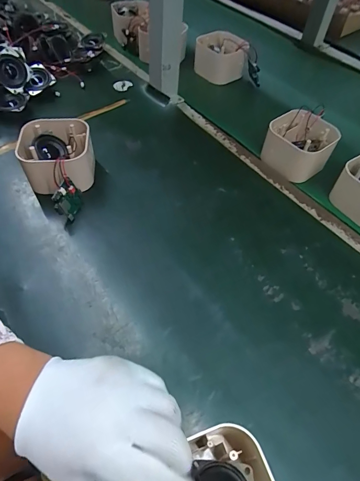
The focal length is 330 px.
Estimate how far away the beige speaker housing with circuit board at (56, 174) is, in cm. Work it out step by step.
Opposite edges: (66, 118), (66, 225)
Real size: about 14.1 cm
Size in the image = 225 - 118 = 107 px
Depth = focal length * real size / size in the image = 330 * 14.1 / 107 = 43.5 cm
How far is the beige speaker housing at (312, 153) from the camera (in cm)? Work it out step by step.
Opposite edges: (320, 115), (279, 173)
Real size: about 10.8 cm
Size in the image = sqrt((320 - 279)^2 + (173 - 115)^2) = 71 px
Depth = focal length * real size / size in the image = 330 * 10.8 / 71 = 50.2 cm
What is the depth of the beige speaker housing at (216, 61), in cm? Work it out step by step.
Opposite edges: (194, 57), (246, 57)
Real size: about 10.4 cm
Size in the image = 246 - 194 = 52 px
Depth = focal length * real size / size in the image = 330 * 10.4 / 52 = 66.0 cm
